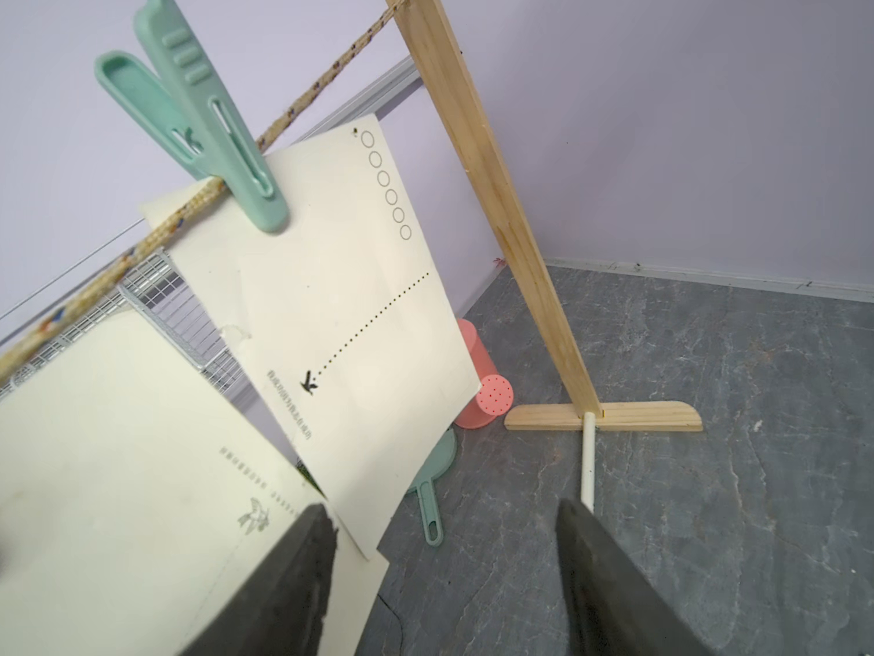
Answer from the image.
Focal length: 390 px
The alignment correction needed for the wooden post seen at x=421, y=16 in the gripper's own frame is 0.8 centimeters to the left and 12.3 centimeters up.
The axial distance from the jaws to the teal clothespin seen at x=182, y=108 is 5.7 centimeters.
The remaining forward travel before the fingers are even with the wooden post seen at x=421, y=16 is 20.0 centimeters.
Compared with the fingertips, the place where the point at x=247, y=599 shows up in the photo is lower.
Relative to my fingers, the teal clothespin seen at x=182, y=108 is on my left.
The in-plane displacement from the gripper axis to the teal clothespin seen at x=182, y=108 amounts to 7.0 centimeters to the left and 8.4 centimeters up.
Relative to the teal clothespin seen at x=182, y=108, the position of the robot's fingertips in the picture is lower.
